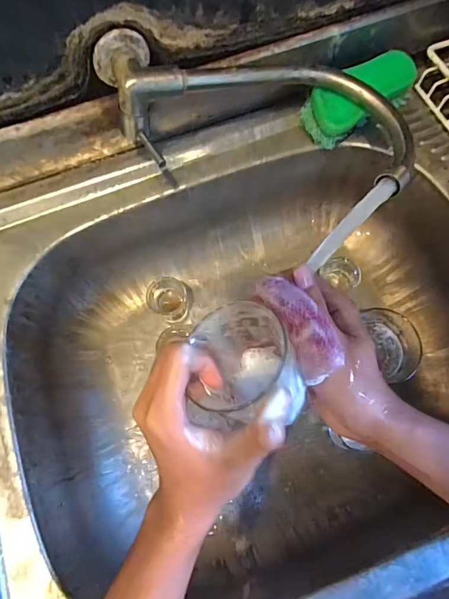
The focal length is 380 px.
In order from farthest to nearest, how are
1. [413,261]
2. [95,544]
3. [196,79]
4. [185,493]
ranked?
[413,261] → [95,544] → [196,79] → [185,493]

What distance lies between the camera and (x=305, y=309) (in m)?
0.237

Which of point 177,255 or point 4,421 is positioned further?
point 177,255

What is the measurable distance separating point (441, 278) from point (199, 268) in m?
0.290

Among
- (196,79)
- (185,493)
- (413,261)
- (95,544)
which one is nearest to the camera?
(185,493)

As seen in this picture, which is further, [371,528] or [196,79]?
[371,528]

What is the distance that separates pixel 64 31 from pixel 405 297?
44.1 cm

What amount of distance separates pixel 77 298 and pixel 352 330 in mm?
327

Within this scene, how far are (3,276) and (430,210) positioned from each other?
0.460 m

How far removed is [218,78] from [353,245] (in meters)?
0.270

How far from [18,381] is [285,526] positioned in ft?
0.979

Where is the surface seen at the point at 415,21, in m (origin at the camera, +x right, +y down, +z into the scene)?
(0.202, -0.294, 0.400)

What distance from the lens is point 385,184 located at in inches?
11.81

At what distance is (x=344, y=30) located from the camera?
36.1 cm

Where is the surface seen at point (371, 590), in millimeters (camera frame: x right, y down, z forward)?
(107, 212, 275)

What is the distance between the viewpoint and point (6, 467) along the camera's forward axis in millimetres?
315

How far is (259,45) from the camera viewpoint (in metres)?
0.360

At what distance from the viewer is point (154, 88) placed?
30.3cm

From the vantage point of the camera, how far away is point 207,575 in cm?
36.0

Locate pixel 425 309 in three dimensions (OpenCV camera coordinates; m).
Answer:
(0.242, 0.012, 0.457)

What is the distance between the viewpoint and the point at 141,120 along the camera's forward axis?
33.2 cm

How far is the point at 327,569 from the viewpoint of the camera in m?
0.365

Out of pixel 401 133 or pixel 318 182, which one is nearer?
pixel 401 133
